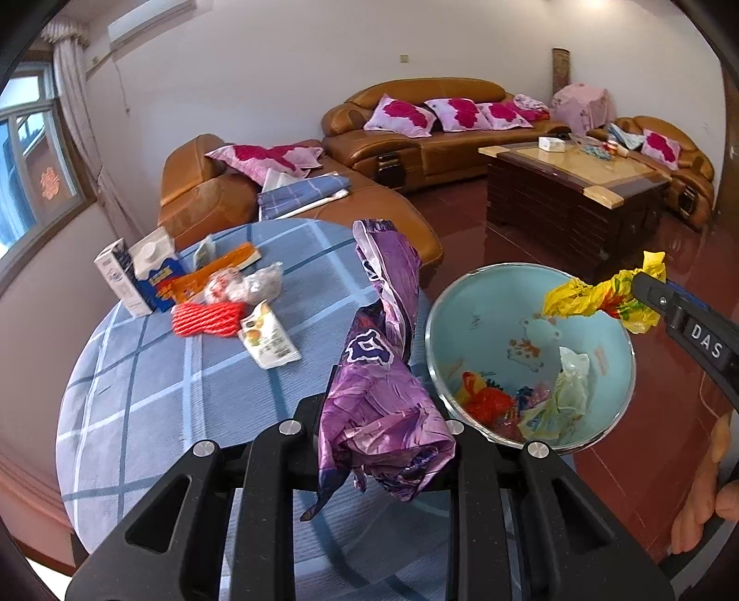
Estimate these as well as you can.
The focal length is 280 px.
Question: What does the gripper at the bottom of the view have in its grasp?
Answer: A crumpled purple wrapper

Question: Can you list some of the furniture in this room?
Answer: Brown sofas, a coffee table, a round table

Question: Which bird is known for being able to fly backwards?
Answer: The hummingbird

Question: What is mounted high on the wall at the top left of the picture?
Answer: It is a white air conditioner.

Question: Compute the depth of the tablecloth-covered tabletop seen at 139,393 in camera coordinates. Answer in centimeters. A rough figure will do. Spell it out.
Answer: Twenty-five centimetres.

